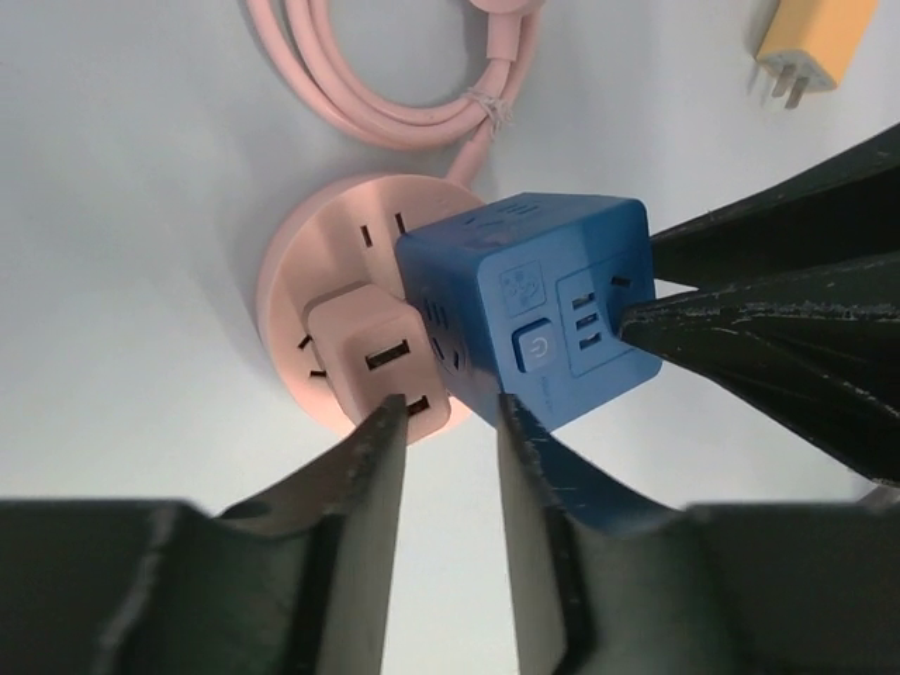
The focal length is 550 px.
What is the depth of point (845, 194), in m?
0.13
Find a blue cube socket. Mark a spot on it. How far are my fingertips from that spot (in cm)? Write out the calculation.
Where the fingertips would meet: pixel (448, 407), depth: about 14.9 cm
Blue cube socket: pixel (521, 281), depth: about 14.4 cm
Ahead = object depth - fingertip depth = 14.4 - 14.9 = -0.5 cm
Right of the fingertips: about 1.9 cm
Down from the fingertips: about -3.3 cm
Total distance = sqrt(ahead^2 + right^2 + down^2) = sqrt((-0.5)^2 + 1.9^2 + (-3.3)^2) = 3.8 cm
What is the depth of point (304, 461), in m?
0.22
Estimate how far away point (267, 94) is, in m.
0.18
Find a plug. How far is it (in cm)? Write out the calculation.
Position in the image: (813, 35)
Opposite edges: (771, 25), (848, 62)
Apparent size = sqrt((848 - 771)^2 + (62 - 25)^2) = 85 px
True size: about 4.2 cm
Depth = focal length * true size / apparent size = 550 * 4.2 / 85 = 27.2 cm
